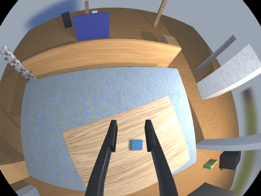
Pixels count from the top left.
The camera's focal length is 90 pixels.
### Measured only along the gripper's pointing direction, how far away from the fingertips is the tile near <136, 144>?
I'd say 111mm.

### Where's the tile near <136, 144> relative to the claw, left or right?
The tile near <136, 144>? right.

